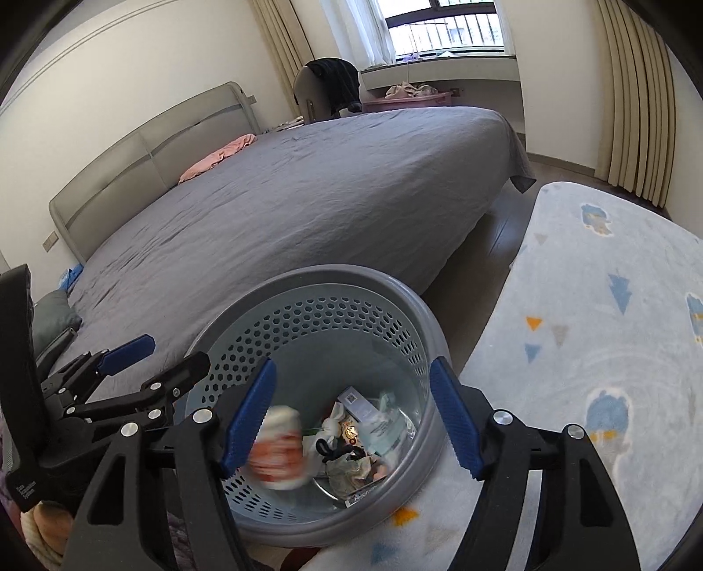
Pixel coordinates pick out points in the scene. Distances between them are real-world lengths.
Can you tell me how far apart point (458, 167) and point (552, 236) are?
374mm

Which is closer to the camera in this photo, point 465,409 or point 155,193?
point 465,409

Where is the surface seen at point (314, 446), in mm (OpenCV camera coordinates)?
(-57, 216, 354)

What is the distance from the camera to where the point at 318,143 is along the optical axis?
771 mm

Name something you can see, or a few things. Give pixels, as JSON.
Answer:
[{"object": "fleecy pale blue blanket", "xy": [593, 329]}]

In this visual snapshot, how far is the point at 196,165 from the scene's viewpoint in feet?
5.20

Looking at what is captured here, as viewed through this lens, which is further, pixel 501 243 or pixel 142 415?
pixel 501 243

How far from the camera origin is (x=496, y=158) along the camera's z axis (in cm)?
67.3

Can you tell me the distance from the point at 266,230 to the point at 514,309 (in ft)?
1.11

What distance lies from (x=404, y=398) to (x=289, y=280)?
8.55 inches

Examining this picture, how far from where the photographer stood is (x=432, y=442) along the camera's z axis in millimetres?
137

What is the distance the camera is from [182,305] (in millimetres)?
315

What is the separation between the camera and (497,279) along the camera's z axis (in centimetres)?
85.9

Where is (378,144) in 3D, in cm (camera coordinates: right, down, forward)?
(5.8, -35.9, 54.6)

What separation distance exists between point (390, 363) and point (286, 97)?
2875mm

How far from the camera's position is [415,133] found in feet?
1.81

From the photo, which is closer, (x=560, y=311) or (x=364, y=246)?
(x=560, y=311)

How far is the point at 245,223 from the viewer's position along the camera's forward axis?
1.355ft
